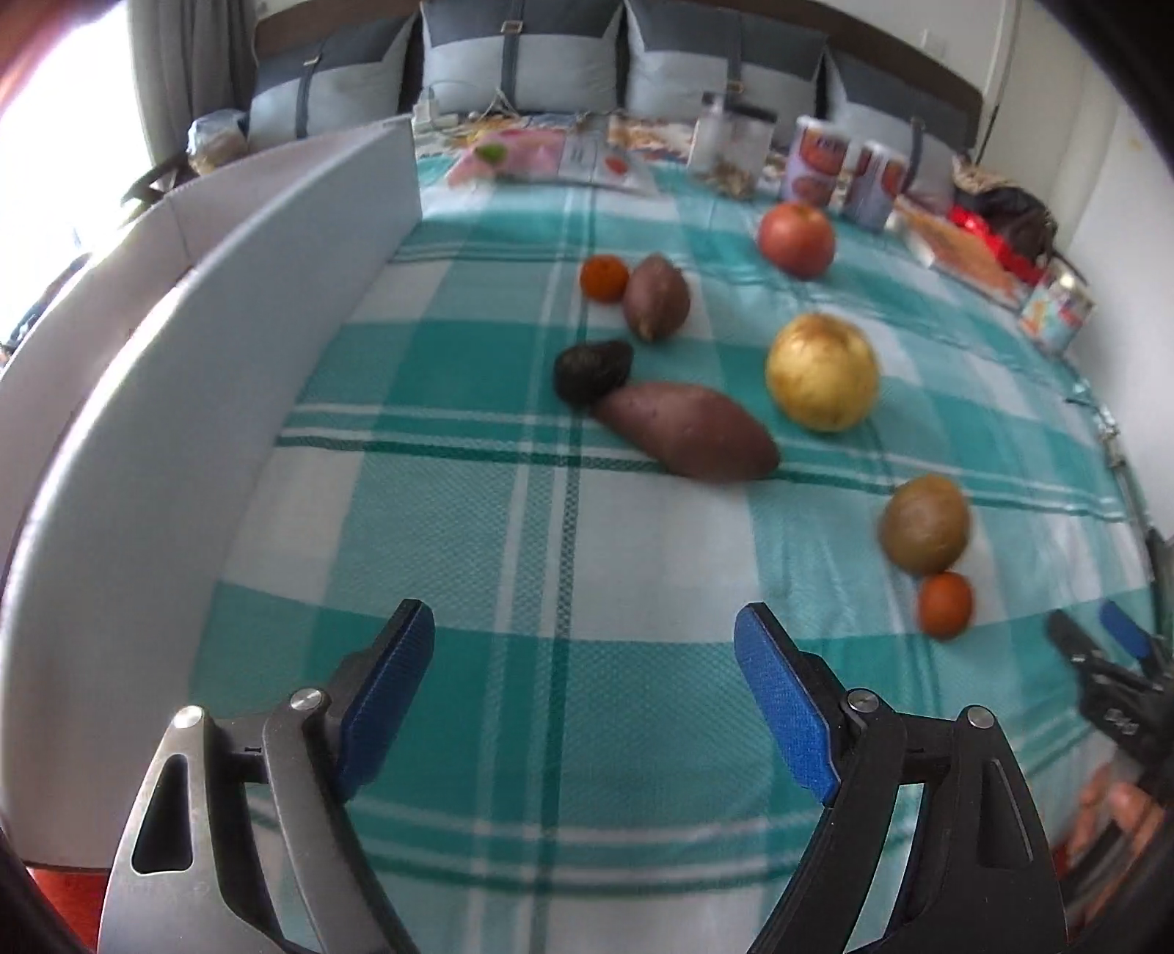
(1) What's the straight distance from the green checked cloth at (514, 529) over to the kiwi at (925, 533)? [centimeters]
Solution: 18.1 centimeters.
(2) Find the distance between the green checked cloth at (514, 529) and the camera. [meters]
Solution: 0.184 meters.
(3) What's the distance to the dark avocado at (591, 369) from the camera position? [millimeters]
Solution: 203 millimeters.
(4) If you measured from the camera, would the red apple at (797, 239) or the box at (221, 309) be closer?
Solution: The box.
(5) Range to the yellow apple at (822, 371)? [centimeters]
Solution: 18.9 centimeters.
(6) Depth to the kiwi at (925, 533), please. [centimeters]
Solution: 15.8 centimeters.
